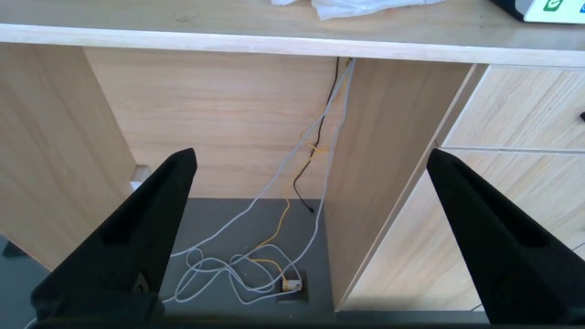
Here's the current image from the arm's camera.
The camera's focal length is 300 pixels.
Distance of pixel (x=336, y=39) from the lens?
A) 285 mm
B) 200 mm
A)
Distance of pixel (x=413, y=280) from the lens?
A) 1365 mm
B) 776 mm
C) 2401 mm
B)
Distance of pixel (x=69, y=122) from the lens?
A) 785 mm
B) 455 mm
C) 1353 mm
A)
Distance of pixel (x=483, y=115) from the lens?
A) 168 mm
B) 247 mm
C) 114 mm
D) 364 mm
D)
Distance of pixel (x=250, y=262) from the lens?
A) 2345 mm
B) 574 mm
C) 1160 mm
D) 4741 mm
C)
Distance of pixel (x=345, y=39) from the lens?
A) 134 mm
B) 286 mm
B)
